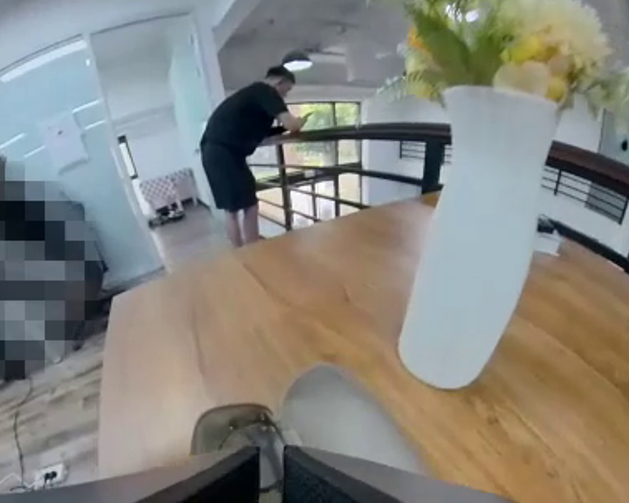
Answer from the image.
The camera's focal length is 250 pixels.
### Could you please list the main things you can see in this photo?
Wooden table, vase, flowers, railing, standing person

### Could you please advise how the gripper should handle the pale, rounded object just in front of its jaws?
Approach it slowly and grip it gently by its sides, taking care not to disturb the darker object beside it.

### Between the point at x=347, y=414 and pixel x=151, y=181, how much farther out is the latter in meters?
3.678 m behind.

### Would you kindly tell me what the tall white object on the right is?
It is a vase.

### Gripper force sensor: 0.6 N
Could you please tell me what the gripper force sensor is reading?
The gripper force sensor is reading 0.6 N.

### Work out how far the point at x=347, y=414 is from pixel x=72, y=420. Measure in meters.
That's roughly 1.685 m.

